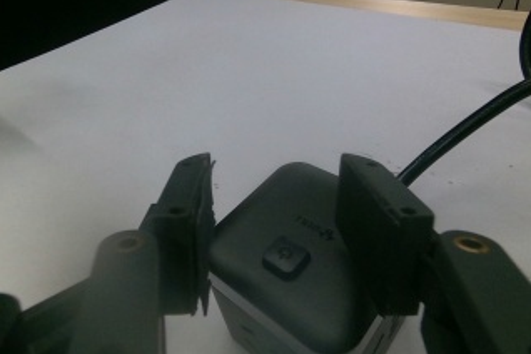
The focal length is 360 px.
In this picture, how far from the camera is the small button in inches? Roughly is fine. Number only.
4
